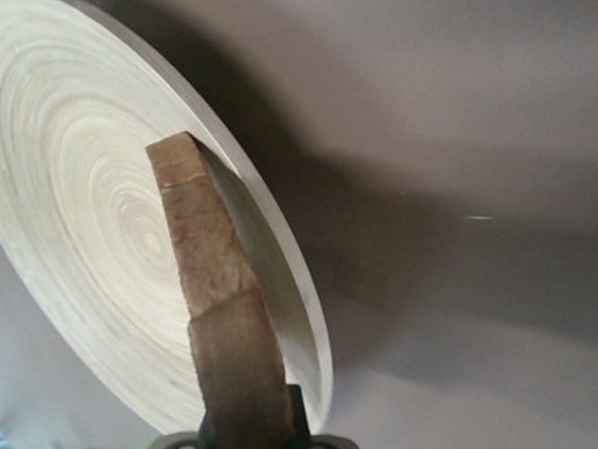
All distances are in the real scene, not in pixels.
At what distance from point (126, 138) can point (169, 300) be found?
0.359ft

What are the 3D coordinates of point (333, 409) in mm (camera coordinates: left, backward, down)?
(-20, -299, 106)

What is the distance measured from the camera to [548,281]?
0.182m

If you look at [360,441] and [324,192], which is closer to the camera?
[324,192]

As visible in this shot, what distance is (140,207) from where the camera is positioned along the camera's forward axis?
0.302 m

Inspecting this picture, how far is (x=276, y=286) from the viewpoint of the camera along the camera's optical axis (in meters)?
0.194

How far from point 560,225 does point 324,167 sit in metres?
0.093

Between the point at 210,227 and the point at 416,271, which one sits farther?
the point at 416,271

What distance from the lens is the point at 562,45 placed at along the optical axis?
0.146 meters

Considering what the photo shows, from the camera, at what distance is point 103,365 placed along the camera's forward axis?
38.9 centimetres

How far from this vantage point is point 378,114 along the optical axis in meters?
0.193

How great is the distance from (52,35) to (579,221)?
23.1cm

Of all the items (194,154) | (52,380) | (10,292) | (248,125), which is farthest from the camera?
(52,380)

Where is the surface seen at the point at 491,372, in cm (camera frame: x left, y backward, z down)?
(-8.0, -21.6, 6.1)

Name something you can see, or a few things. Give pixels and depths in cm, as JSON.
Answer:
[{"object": "bread", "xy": [221, 317], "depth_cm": 13.3}]

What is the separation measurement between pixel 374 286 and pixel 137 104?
0.448 ft

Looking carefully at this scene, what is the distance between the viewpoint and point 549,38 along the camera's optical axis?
147mm

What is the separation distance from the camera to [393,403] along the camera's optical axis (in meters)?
0.264
